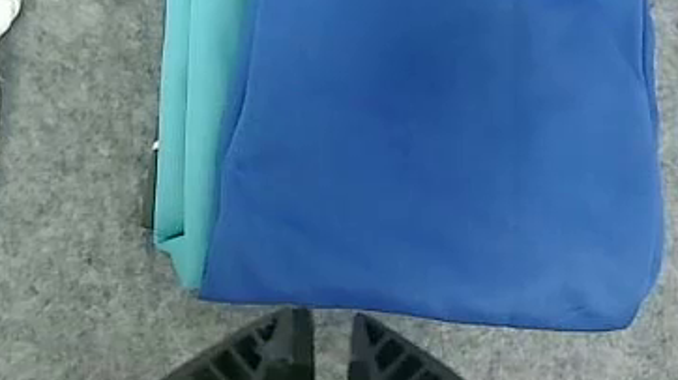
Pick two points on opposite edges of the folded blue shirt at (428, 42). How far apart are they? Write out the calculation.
Actual size ≈ 14.1 cm
Opposite edges: (246, 18), (653, 72)
Size in pixels = √((653 − 246)² + (72 − 18)²) = 411 px
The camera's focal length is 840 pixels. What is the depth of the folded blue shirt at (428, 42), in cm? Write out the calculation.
Distance = focal length × actual size / size in pixels = 840 × 14.1 / 411 = 28.8 cm
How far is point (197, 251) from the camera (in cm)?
27.4
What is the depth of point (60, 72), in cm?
28.9
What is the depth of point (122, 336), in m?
0.289
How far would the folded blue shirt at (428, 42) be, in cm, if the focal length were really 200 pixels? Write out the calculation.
Distance = focal length × actual size / size in pixels = 200 × 14.1 / 411 = 6.9 cm
